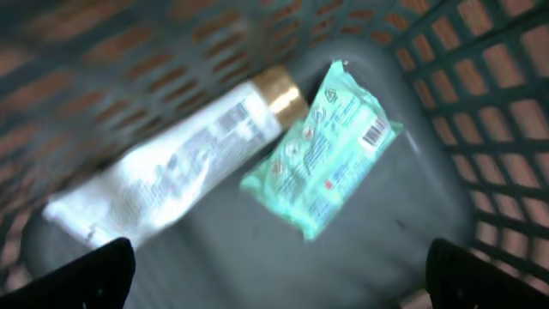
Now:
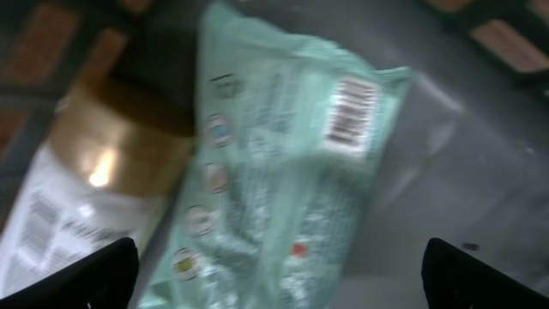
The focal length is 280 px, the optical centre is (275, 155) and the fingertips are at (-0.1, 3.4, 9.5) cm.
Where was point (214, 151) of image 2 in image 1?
[312, 122]
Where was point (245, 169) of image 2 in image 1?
[320, 136]
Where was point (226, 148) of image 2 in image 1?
[318, 123]
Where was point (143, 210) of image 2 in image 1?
[275, 132]
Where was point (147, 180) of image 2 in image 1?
[287, 119]
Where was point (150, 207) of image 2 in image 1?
[276, 132]
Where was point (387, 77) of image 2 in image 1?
[393, 124]
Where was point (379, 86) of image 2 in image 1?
[389, 126]
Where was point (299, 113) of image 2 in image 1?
[354, 122]
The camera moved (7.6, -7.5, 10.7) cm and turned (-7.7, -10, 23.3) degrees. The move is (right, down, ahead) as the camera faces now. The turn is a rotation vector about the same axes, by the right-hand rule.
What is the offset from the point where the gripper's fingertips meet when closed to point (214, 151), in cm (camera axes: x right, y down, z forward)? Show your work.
Same point in image 1: (312, 122)
Lens distortion: small
With the camera's turn undone = (312, 122) rotated by (7.7, 10, -23.3) degrees = (339, 59)
Parallax in x = 339 − 214 = 125 px
Pixels from centre = 339 − 275 = 64 px
Depth = (focal length × move right − pixels from centre × move ahead) ÷ parallax = (280 × 7.6 − 64 × 10.7) ÷ 125 = (2128 − 684.8) ÷ 125 = 1443.2 ÷ 125 = 11.5 cm
Right of the camera = (x − centre x) × depth ÷ focal length = (214 − 275) × 11.5 ÷ 280 = -2.5 cm
Down from the camera = (y − centre y) × depth ÷ focal length = (151 − 155) × 11.5 ÷ 280 = -0.2 cm
From the fingertips = (right, down, depth) − fingertips = (-2.5, -0.2, 11.5) − (-0.1, 3.4, 9.5) = (-2.4, -3.6, 2.0) cm
Between the fingers? no
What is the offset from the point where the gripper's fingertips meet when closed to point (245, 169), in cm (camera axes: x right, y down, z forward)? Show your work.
Same point in image 1: (320, 136)
Lens distortion: small
With the camera's turn undone = (320, 136) rotated by (7.7, 10, -23.3) degrees = (352, 69)
Parallax in x = 352 − 245 = 107 px
Pixels from centre = 352 − 275 = 77 px
Depth = (focal length × move right − pixels from centre × move ahead) ÷ parallax = (280 × 7.6 − 77 × 10.7) ÷ 107 = (2128 − 823.9) ÷ 107 = 1304.1 ÷ 107 = 12.2 cm
Right of the camera = (x − centre x) × depth ÷ focal length = (245 − 275) × 12.2 ÷ 280 = -1.3 cm
Down from the camera = (y − centre y) × depth ÷ focal length = (169 − 155) × 12.2 ÷ 280 = 0.6 cm
From the fingertips = (right, down, depth) − fingertips = (-1.3, 0.6, 12.2) − (-0.1, 3.4, 9.5) = (-1.2, -2.8, 2.7) cm
Between the fingers? no
